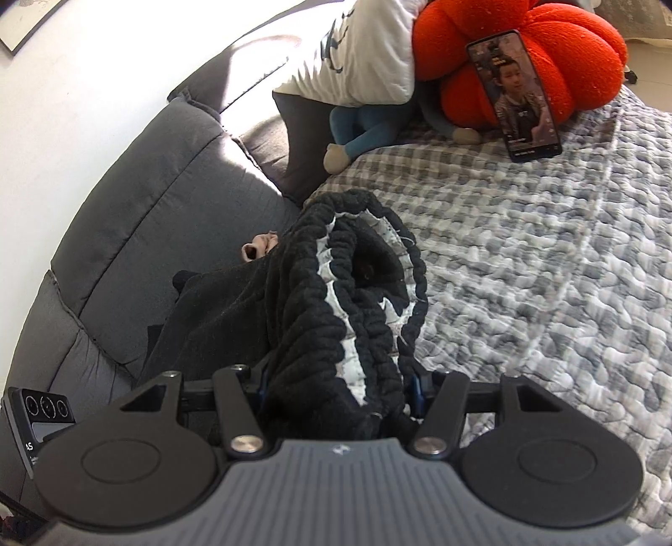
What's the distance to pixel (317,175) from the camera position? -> approx. 26.0 in
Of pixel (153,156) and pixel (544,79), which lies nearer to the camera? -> pixel (544,79)
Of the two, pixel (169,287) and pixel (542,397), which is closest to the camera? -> pixel (542,397)
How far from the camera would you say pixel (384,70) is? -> approx. 15.2 in
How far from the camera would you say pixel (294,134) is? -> approx. 24.5 in
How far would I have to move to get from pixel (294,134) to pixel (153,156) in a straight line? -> approx. 12.4 in
